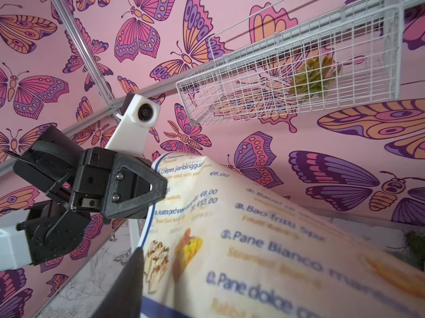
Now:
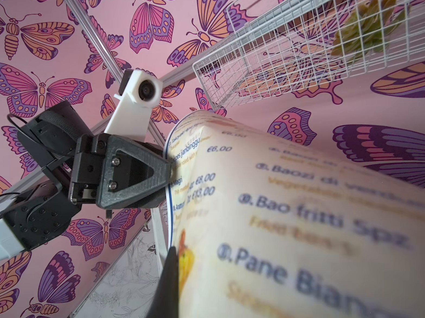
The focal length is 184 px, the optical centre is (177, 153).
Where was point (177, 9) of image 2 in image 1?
[164, 30]
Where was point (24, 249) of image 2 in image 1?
moved
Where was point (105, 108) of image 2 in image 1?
[82, 110]
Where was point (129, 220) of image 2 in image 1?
[95, 229]
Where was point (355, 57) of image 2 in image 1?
[304, 97]
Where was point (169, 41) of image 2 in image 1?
[154, 56]
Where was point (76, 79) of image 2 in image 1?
[53, 78]
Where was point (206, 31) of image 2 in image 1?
[189, 54]
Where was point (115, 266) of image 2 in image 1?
[75, 278]
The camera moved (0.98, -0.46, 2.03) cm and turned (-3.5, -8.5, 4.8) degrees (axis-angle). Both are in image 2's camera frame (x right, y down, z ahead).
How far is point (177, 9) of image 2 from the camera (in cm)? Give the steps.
Same point in image 1: (164, 30)
Lens distortion: small, but non-square pixels can throw off triangulation
Estimated depth ≈ 45.0 cm
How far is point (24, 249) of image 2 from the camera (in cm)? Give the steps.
Same point in image 1: it moved, so can't triangulate
Estimated depth ≈ 23.9 cm
